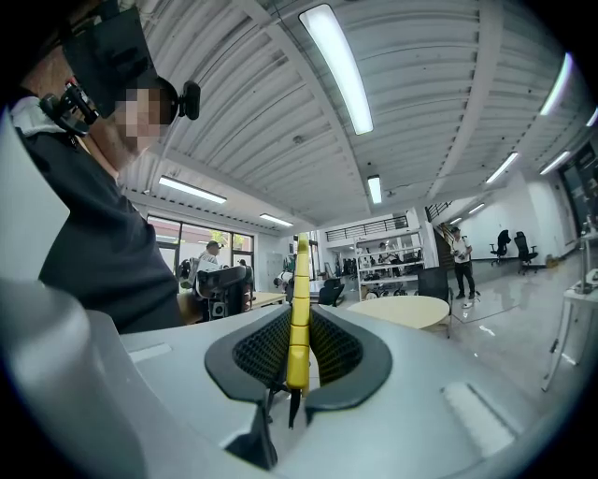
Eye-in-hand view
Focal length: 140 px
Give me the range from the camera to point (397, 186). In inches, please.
114.1 inches
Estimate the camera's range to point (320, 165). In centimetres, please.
220.5 centimetres
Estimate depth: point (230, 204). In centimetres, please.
329.0 centimetres
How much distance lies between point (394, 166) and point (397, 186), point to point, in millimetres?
860 millimetres
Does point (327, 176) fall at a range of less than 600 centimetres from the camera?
yes
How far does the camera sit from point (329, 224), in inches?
196.6 inches
